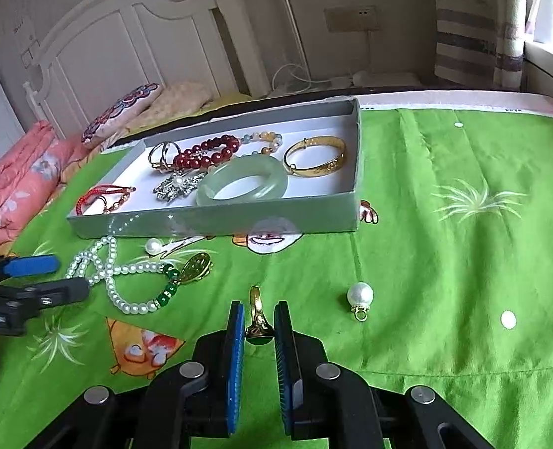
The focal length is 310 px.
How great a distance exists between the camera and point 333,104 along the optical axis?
301 millimetres

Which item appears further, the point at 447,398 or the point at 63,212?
the point at 63,212

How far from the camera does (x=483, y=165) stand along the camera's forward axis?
21.0cm

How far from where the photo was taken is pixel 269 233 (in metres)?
0.214

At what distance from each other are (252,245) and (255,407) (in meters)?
0.112

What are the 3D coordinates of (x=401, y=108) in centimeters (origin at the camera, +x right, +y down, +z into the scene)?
(14.7, -13.6, 32.0)

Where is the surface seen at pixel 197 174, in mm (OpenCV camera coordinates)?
(-78, -50, 294)

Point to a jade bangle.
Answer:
[241,180]

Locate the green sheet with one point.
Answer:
(479, 257)

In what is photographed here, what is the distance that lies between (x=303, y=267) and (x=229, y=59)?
1069 millimetres

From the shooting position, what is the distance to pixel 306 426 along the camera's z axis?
6.3 centimetres

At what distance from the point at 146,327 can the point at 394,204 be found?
18.7cm

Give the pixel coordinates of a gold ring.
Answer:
[257, 322]

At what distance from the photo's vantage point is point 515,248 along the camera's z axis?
0.142 meters

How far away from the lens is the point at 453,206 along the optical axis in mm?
186

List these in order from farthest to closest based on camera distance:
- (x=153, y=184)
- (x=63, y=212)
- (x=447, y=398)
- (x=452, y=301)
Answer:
(x=63, y=212), (x=153, y=184), (x=452, y=301), (x=447, y=398)

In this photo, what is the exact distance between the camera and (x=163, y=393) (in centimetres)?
6.4

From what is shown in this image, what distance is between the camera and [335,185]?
0.772 feet

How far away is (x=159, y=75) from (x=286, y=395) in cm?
133.5

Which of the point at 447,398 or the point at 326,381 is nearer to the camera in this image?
the point at 326,381
